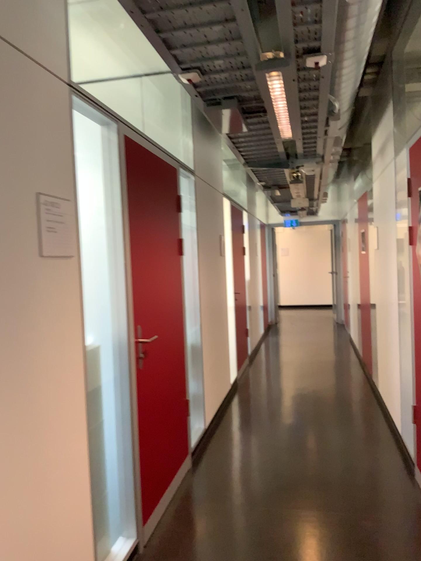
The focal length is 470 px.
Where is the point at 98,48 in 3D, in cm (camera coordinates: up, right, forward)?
(191, -93, 388)

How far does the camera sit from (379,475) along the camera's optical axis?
3062mm

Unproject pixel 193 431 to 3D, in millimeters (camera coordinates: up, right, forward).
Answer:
(-1151, -139, 3539)

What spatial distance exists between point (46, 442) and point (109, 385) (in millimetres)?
719

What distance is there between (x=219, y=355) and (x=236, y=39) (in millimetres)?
3100

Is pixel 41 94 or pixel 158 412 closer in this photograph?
pixel 41 94

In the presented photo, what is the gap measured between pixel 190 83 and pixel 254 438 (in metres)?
2.69

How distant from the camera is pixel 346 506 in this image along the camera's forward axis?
271cm

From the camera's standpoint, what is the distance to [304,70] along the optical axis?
215cm

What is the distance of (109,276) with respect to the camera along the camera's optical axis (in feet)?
7.54

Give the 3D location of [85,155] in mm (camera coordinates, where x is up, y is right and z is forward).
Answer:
(572, -583, 2180)

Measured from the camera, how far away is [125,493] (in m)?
2.33

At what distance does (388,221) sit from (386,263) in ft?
1.20

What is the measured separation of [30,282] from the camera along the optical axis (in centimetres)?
151

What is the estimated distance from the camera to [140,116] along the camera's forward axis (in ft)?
12.4

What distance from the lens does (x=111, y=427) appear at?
7.51 ft

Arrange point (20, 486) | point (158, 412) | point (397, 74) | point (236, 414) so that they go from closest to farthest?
1. point (20, 486)
2. point (158, 412)
3. point (397, 74)
4. point (236, 414)

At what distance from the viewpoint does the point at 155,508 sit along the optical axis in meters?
2.66

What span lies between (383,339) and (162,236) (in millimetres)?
2257

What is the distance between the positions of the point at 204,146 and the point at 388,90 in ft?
5.34

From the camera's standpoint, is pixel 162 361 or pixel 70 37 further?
pixel 70 37

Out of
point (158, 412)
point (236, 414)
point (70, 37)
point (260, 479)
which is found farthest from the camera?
point (236, 414)

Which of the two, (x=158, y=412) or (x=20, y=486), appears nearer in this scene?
(x=20, y=486)
